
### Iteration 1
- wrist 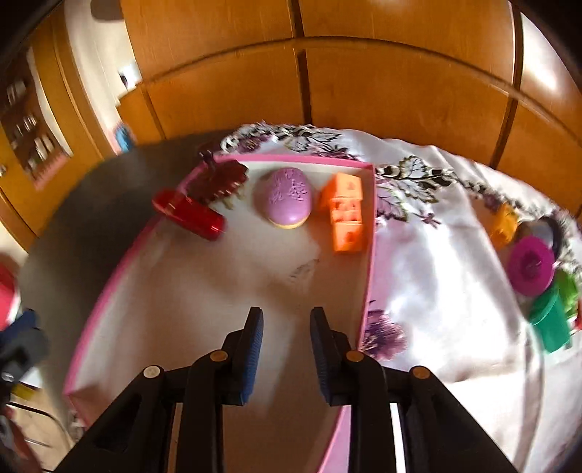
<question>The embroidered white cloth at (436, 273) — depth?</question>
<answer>14.5 cm from the camera.</answer>
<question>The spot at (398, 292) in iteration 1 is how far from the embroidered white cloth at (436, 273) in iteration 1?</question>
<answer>3.9 cm</answer>

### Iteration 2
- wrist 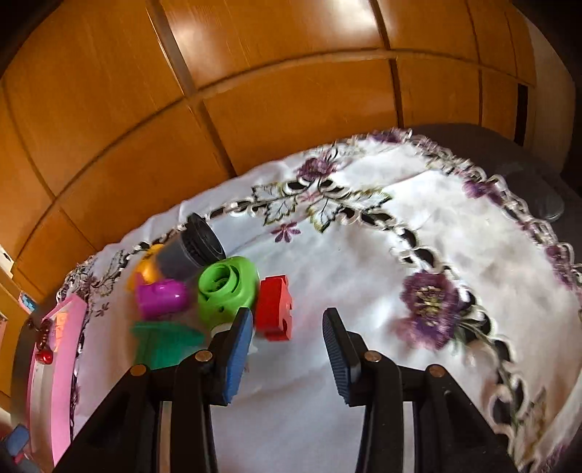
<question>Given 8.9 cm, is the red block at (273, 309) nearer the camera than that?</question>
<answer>no</answer>
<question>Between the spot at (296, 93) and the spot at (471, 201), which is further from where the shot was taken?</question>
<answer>Probably the spot at (296, 93).</answer>

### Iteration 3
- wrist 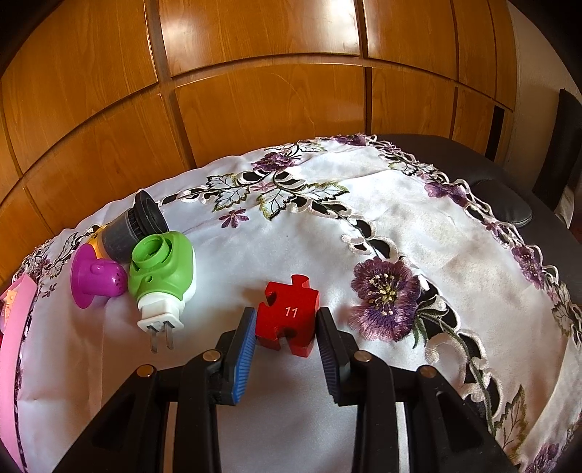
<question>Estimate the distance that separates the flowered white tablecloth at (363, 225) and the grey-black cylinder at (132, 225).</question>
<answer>Approximately 19.8 cm.</answer>
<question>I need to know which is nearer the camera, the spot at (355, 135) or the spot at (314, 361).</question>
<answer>The spot at (314, 361) is nearer the lens.</answer>
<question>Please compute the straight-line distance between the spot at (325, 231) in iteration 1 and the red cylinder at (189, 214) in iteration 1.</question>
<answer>Straight line: 11.7 cm.</answer>
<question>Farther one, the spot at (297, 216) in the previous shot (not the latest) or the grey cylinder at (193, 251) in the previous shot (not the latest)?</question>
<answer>The more distant is the spot at (297, 216) in the previous shot (not the latest).</answer>
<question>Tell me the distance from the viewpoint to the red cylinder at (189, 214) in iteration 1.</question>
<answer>It's about 17.9 cm away.</answer>
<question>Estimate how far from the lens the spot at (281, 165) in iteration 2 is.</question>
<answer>Maybe 32.2 cm.</answer>
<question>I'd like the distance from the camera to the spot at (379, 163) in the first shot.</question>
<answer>Roughly 24.4 cm from the viewpoint.</answer>
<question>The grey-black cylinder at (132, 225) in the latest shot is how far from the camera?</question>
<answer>Depth: 15.7 cm.</answer>
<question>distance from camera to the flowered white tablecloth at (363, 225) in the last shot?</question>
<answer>Looks like 18.3 cm.</answer>
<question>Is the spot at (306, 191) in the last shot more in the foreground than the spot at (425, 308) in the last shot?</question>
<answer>no</answer>
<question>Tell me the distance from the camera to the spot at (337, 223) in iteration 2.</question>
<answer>21.0 cm.</answer>
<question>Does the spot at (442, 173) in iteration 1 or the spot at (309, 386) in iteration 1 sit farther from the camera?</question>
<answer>I'd go with the spot at (442, 173) in iteration 1.</answer>
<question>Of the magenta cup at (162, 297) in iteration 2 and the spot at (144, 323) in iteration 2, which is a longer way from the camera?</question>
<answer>The magenta cup at (162, 297) in iteration 2, I'd say.</answer>
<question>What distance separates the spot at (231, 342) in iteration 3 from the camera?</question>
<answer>About 8.8 cm.</answer>
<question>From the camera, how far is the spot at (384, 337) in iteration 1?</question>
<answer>Close to 12.6 cm.</answer>
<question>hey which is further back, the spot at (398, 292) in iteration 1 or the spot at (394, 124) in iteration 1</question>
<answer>The spot at (394, 124) in iteration 1 is further away.</answer>
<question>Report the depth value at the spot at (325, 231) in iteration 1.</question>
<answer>Estimated at 18.0 cm.</answer>
